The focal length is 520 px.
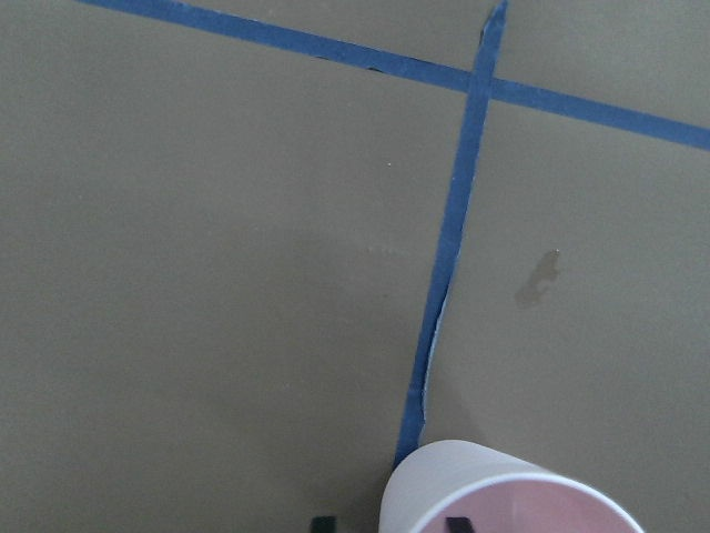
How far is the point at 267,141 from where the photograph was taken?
0.222 meters

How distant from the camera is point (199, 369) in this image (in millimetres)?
212

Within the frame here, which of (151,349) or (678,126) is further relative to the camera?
(678,126)

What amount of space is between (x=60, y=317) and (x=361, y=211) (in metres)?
0.131

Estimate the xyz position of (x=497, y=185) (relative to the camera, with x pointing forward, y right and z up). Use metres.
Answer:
(0.225, 0.062, 0.036)

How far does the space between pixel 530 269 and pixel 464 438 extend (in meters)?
0.077

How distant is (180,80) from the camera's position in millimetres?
222

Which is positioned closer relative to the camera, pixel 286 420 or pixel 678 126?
pixel 286 420

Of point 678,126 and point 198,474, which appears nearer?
point 198,474

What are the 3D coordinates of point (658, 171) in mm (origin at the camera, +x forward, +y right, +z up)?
(230, 135, 44)

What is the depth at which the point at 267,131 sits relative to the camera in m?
0.222

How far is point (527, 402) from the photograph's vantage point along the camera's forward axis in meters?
0.218

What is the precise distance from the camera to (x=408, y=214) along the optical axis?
0.729 ft

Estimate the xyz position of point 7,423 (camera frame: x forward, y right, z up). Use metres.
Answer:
(0.206, -0.140, -0.062)

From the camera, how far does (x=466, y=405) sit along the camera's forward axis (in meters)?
0.216

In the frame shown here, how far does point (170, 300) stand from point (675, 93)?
0.241 meters

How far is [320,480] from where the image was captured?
21.1cm

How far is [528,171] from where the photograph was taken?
227 millimetres

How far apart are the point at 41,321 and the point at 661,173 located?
10.76 inches

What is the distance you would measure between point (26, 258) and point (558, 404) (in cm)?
23.0

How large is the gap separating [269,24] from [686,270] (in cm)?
21.3
